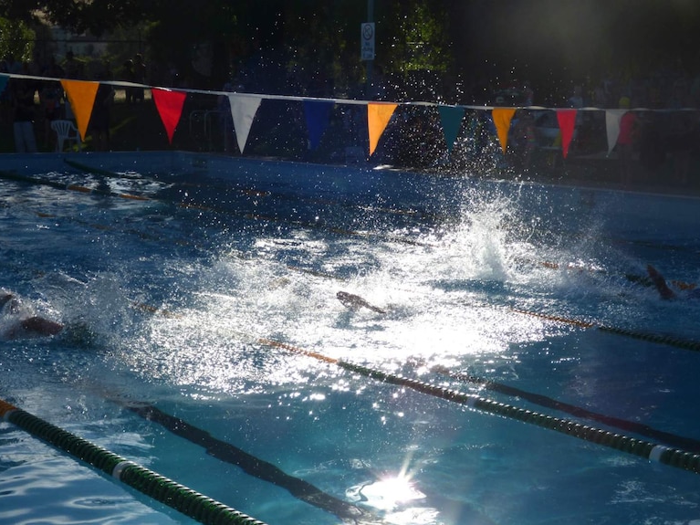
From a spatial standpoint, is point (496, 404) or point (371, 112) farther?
point (371, 112)

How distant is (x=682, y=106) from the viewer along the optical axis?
14.5 meters

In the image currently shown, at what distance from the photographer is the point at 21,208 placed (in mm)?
11895

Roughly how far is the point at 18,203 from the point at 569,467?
9.72 metres

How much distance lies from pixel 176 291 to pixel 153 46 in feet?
62.2

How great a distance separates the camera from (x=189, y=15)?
2328 cm

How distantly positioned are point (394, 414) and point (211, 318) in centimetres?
221

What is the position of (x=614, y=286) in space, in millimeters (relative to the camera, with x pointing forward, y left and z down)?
(8286, -2327, 209)

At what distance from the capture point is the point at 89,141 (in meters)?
19.2

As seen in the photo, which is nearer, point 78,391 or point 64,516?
point 64,516

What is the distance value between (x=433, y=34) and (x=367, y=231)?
52.3 ft

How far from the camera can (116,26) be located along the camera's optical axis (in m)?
26.3

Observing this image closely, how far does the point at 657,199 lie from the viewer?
1223 cm

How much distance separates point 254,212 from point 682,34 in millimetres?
9108

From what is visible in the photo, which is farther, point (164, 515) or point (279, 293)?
point (279, 293)

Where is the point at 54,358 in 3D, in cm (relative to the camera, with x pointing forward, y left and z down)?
(582, 184, 60)

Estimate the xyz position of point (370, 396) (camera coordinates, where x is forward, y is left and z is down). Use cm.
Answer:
(533, -11, 76)

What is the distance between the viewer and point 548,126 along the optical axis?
16.4m

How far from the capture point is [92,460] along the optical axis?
13.4 ft

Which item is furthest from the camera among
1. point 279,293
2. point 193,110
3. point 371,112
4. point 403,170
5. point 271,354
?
point 193,110

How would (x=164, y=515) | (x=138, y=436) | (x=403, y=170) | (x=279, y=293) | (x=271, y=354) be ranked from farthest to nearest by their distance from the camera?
(x=403, y=170), (x=279, y=293), (x=271, y=354), (x=138, y=436), (x=164, y=515)

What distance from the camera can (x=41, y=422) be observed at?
4455 millimetres

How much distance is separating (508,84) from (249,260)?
477 inches
